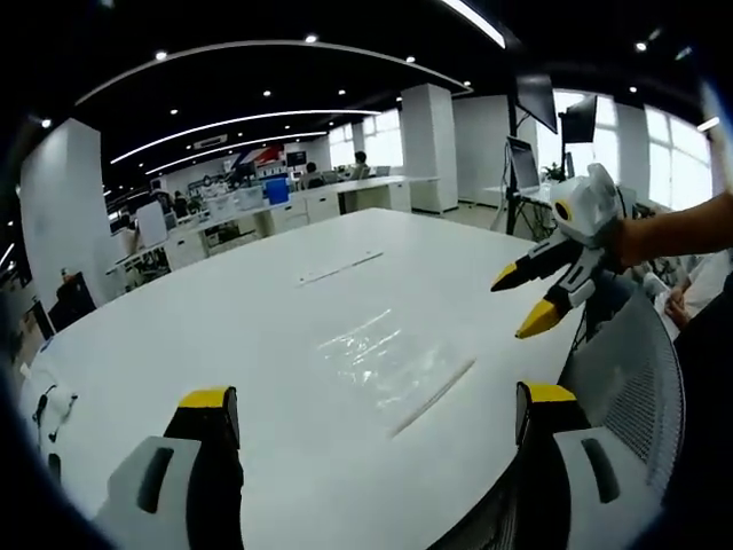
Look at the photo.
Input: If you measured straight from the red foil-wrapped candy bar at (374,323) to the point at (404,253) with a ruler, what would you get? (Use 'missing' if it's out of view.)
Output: missing
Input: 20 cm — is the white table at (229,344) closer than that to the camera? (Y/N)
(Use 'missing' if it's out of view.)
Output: N
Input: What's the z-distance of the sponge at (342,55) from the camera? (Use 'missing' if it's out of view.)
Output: missing
